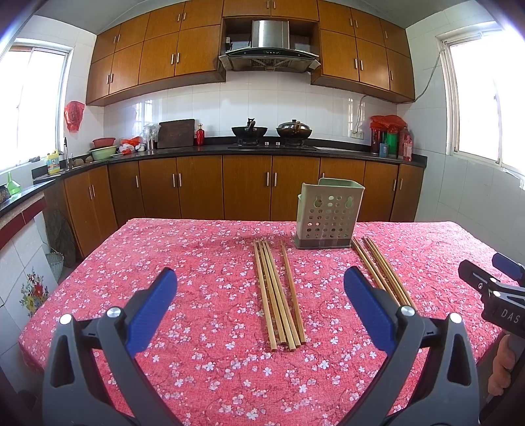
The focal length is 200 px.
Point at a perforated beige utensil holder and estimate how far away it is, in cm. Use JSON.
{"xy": [328, 206], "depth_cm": 38.5}
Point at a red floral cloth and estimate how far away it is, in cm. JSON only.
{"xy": [208, 360], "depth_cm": 17.9}
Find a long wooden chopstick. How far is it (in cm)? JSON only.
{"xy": [258, 261], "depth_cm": 36.9}
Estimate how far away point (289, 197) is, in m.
1.593
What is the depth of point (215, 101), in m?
1.807
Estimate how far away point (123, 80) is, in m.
1.331
